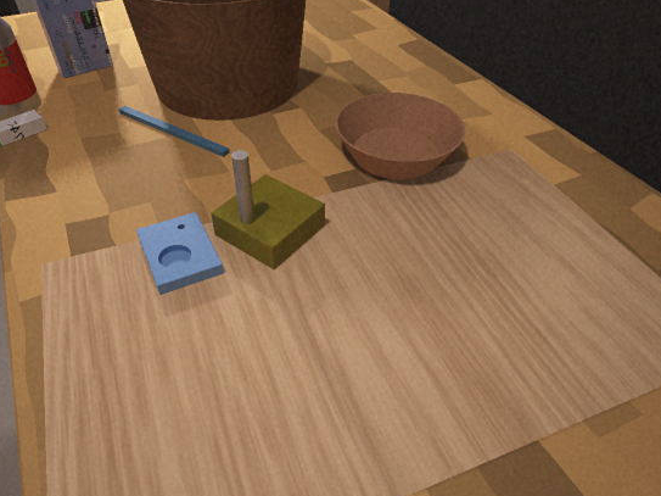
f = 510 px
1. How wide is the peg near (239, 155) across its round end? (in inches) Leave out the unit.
0.5
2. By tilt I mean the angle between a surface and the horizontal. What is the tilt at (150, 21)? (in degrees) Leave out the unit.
84
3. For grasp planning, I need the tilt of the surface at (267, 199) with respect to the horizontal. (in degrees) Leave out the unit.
0
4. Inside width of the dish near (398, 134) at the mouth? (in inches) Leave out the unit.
4.7
